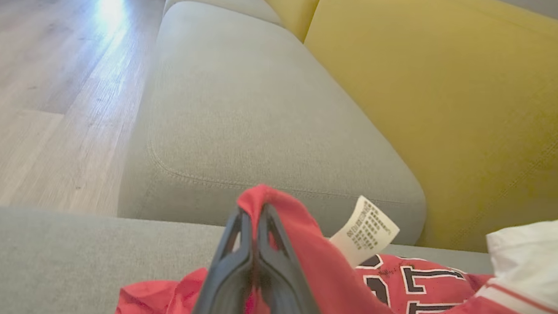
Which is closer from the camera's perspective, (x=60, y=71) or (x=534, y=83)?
(x=534, y=83)

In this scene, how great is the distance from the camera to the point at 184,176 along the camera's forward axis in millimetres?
424

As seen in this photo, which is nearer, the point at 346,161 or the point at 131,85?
the point at 346,161

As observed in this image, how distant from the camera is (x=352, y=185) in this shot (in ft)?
1.758

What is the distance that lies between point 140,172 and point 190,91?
216 mm

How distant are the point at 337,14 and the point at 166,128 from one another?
3.141 feet

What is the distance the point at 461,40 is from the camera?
2.254 feet

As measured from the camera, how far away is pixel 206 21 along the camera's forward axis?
40.91 inches

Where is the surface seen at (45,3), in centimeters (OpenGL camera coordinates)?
(-141.3, 93.5, -173.9)

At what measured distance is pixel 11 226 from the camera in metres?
0.241

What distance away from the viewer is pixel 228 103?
58.4 centimetres

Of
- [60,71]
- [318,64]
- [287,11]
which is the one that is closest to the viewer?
[318,64]

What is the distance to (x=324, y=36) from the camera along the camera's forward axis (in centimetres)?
127.1

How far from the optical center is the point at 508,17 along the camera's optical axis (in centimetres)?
64.0

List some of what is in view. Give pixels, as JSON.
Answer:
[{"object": "white care label", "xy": [364, 230]}]

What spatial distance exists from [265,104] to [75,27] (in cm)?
157.0

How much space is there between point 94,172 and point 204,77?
45.1cm

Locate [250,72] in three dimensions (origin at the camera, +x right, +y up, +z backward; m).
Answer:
(-0.072, 0.206, -0.755)
